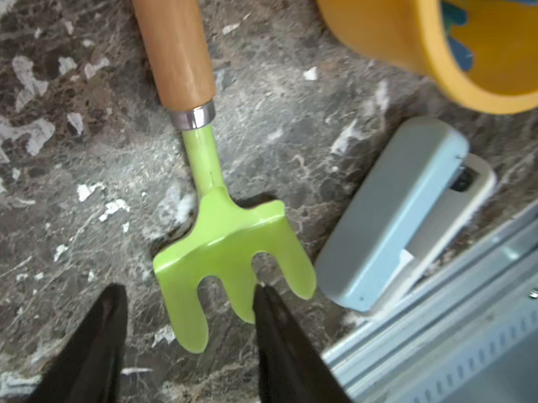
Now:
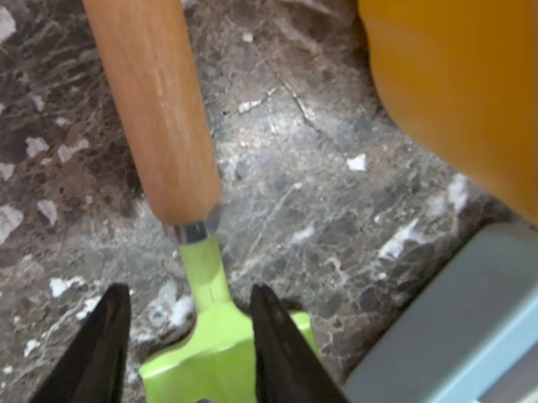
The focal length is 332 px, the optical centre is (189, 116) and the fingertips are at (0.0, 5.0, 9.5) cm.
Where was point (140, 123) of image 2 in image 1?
[158, 26]
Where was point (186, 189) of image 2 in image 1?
[194, 78]
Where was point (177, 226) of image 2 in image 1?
[187, 111]
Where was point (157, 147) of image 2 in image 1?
[171, 44]
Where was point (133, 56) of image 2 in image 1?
out of view
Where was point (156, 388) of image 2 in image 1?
[166, 280]
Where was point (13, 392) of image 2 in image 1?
[43, 298]
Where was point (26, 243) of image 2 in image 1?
[57, 153]
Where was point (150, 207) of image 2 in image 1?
[165, 101]
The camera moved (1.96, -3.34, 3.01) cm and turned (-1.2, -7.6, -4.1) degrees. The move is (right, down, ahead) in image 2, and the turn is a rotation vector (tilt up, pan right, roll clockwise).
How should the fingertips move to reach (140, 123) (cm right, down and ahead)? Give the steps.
Match in image 1: (158, 26)
Lens distortion: small, but non-square pixels can throw off triangulation
Estimated depth ≈ 8.4 cm
Right of the camera = (x − centre x) × depth / focal length = (140 − 189) × 8.4 / 332 = -1.2 cm
Down from the camera = (y − centre y) × depth / focal length = (123 − 116) × 8.4 / 332 = 0.2 cm
Offset = (right, down, depth) − fingertips = (-1.2, 0.2, 8.4) − (0.0, 5.0, 9.5) = (-1.2, -4.8, -1.1) cm
Between the fingers? no
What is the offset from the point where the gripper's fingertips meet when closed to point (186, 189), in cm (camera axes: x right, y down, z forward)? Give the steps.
Match in image 1: (194, 78)
Lens distortion: small
Corrected for the turn = (194, 78) rotated by (1.2, 7.6, 4.1) degrees = (241, 73)
Disparity in y = 73 − 189 = -116 px
Pixels from centre = 73 − 116 = -43 px
Depth = (focal length × move down − pixels from centre × move ahead) / disparity = (332 × (-3.34) − (-43) × 3.01) / (-116) = (-1108.88 − (-129.43)) / (-116) = -979.45 / (-116) = 8.4 cm
Right of the camera ≈ -0.1 cm
Down from the camera ≈ 1.7 cm
Offset = (right, down, depth) − fingertips = (-0.1, 1.7, 8.4) − (0.0, 5.0, 9.5) = (-0.1, -3.3, -1.1) cm
Between the fingers? no
